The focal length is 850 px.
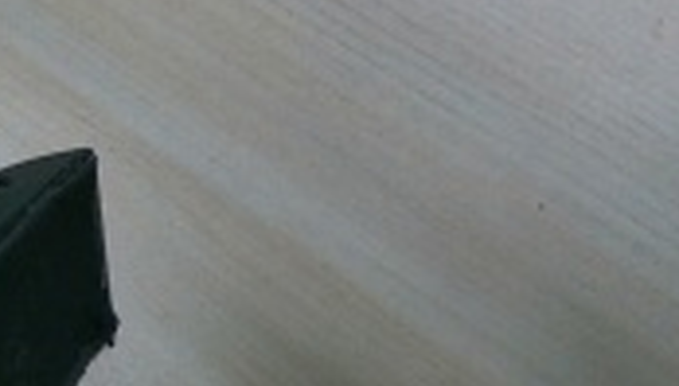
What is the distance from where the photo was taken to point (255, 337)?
0.433 feet

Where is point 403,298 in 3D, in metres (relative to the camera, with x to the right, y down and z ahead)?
(0.010, 0.016, 0.131)

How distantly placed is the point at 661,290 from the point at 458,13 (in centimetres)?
5.6

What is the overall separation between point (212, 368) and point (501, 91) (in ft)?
0.21

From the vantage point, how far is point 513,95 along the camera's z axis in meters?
0.14

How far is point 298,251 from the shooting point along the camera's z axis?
0.13 meters

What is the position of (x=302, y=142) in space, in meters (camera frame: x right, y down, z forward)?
(-0.006, -0.008, 0.139)

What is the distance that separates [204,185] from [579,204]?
0.06 meters

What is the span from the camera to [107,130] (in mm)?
142

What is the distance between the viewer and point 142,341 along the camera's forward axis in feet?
0.44

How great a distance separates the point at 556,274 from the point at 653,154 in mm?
26

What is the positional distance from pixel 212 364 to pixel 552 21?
7.8 cm

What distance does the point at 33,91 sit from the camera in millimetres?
145

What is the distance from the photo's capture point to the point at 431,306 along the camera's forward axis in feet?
0.43

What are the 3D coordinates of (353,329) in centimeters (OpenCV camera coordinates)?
(0.2, 2.1, 13.1)

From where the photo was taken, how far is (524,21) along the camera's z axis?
5.53 inches

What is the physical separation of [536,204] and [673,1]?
0.142 feet

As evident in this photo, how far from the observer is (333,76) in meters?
0.14
